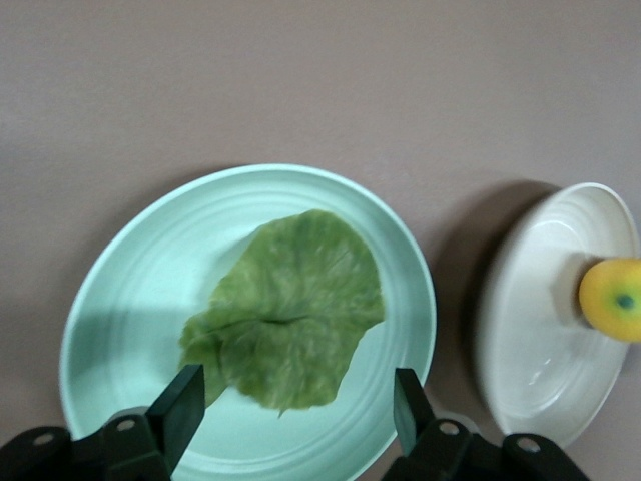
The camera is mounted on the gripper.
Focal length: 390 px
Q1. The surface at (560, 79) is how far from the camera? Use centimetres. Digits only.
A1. 29.0

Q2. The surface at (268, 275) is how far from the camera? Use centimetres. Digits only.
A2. 21.0

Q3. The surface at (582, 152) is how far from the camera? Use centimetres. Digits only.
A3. 31.0

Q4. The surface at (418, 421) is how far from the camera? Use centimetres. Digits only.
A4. 11.6

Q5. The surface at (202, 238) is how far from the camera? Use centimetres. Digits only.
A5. 20.1

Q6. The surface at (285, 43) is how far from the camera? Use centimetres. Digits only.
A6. 21.0

